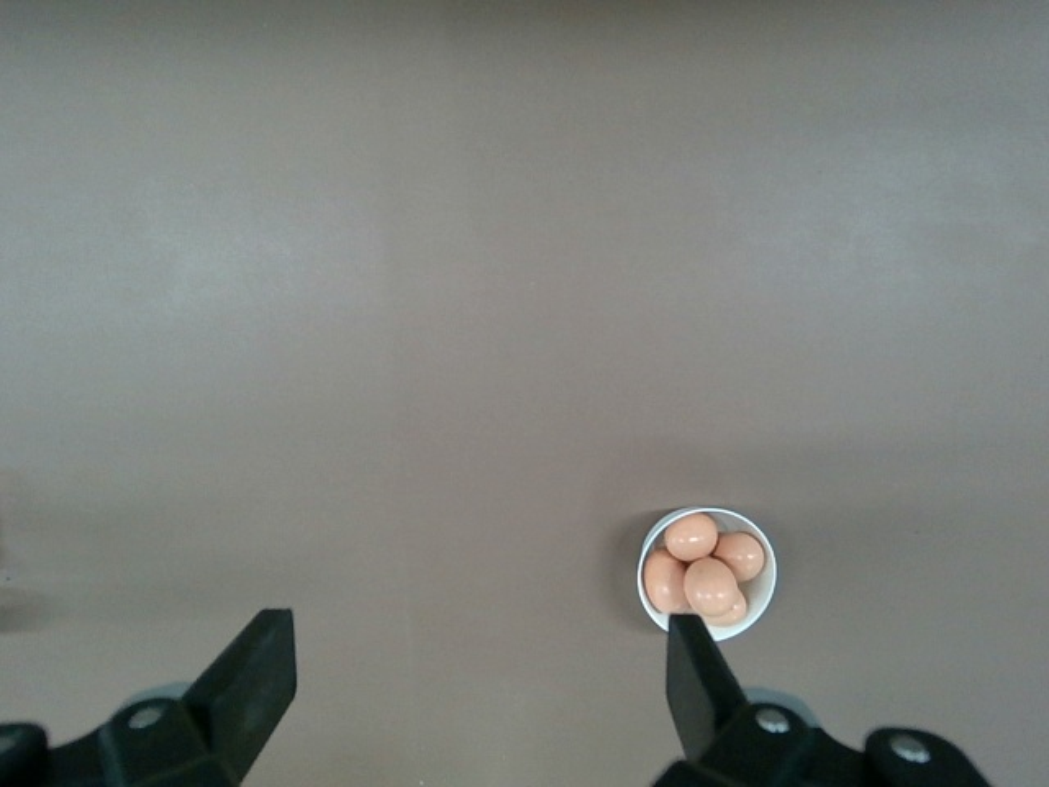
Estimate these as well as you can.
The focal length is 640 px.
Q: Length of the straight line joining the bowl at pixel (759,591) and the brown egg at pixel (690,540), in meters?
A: The real-world distance between the bowl at pixel (759,591) and the brown egg at pixel (690,540) is approximately 0.079 meters.
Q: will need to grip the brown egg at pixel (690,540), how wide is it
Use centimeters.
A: The width of the brown egg at pixel (690,540) is 4.6 centimeters.
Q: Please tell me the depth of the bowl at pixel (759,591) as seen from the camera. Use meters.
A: From where the picture was taken, the bowl at pixel (759,591) is about 0.542 meters away.
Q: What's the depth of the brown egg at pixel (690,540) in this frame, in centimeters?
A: The brown egg at pixel (690,540) has a depth from the camera of 52.9 centimeters.
